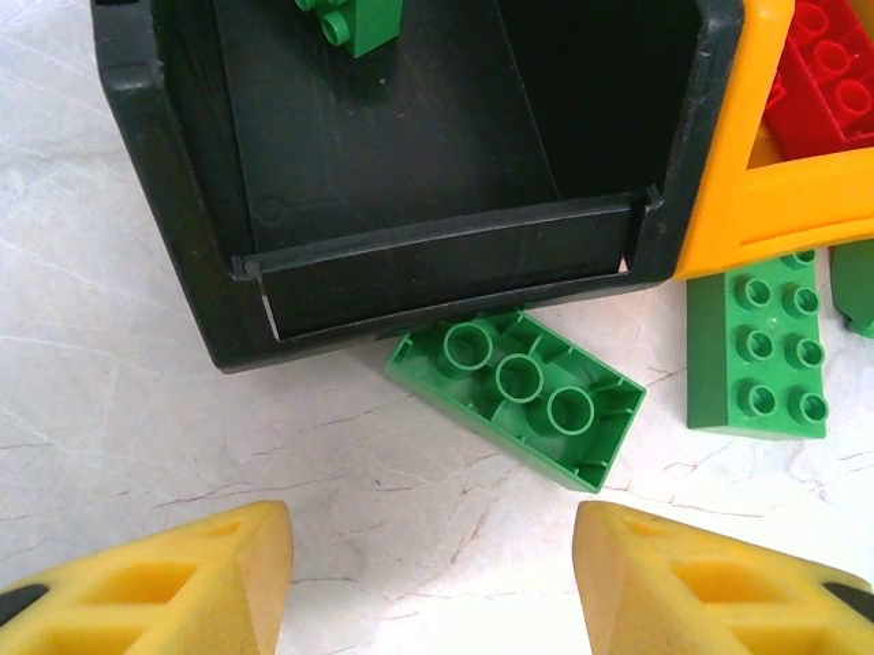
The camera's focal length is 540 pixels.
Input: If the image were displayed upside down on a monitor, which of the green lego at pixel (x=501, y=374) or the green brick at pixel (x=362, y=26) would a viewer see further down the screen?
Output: the green brick
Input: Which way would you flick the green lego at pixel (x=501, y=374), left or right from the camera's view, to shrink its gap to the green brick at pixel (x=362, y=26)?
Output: left
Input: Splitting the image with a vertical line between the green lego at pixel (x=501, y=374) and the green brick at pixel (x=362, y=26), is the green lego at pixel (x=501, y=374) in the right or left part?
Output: right
